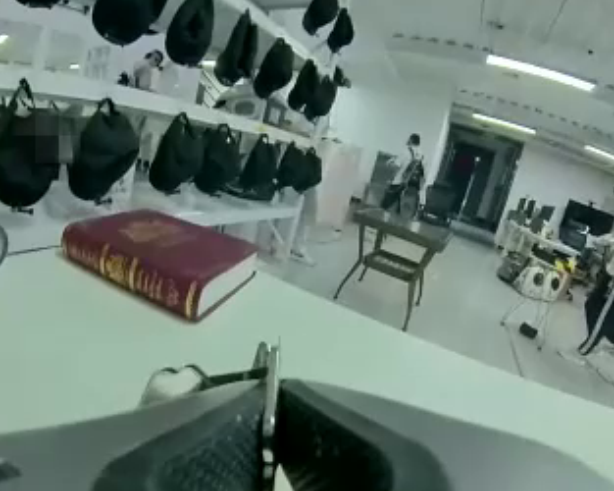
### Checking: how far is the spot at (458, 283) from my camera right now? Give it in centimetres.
It's about 320.8 cm away.

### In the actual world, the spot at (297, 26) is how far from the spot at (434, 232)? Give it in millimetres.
Estimated: 1685 mm.

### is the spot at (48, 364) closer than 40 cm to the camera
yes

